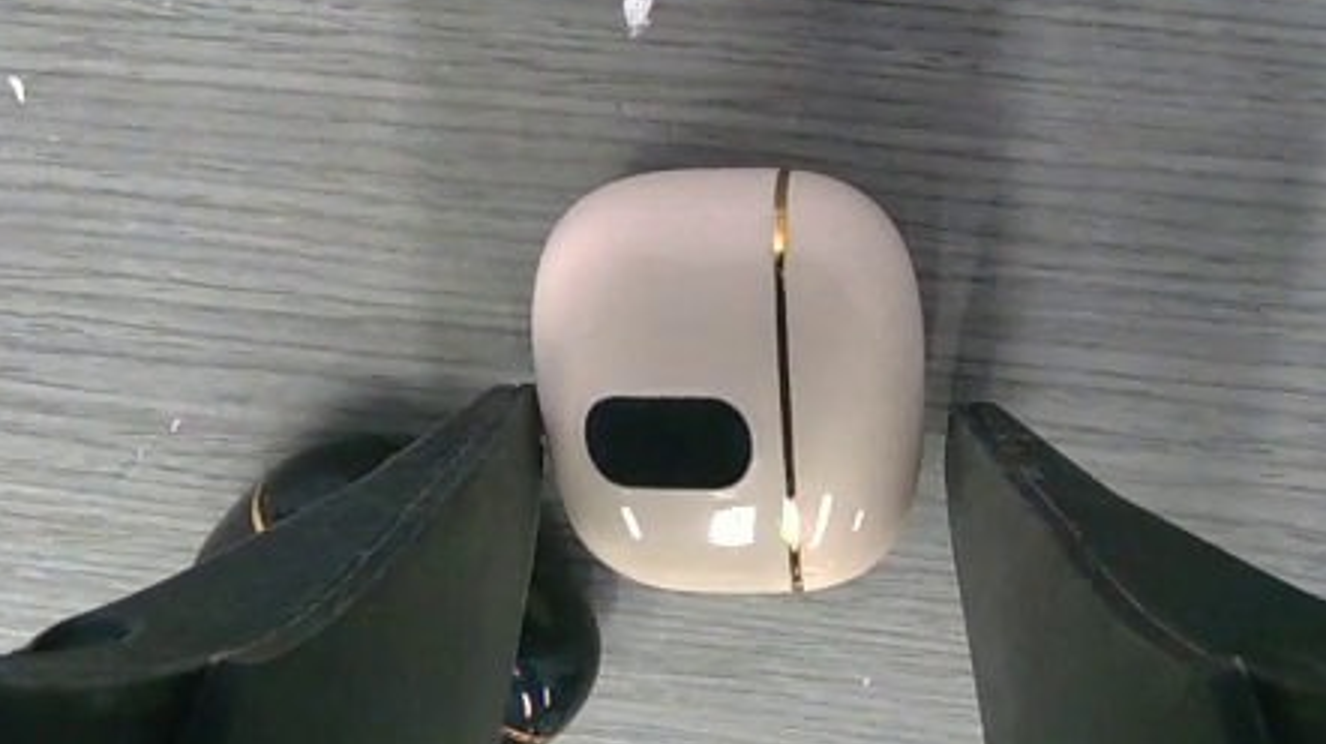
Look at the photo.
the cream charging case at (727, 319) grip opening - 4 centimeters
the cream charging case at (727, 319) / the black earbud at (559, 649) distance - 6 centimeters
camera-nearest of the black earbud at (559, 649) and the cream charging case at (727, 319) - the cream charging case
